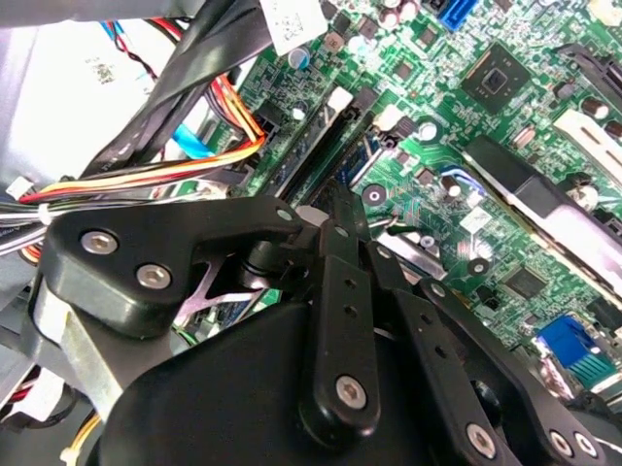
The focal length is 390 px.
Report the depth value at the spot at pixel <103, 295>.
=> around 69 mm
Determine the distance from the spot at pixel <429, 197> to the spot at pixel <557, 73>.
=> around 74 mm
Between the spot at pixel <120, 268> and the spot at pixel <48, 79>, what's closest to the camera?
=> the spot at pixel <120, 268>
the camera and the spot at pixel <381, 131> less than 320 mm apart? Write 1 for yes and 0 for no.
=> 1
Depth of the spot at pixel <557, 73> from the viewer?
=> around 159 mm
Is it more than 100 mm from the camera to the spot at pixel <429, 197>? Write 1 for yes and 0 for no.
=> 1
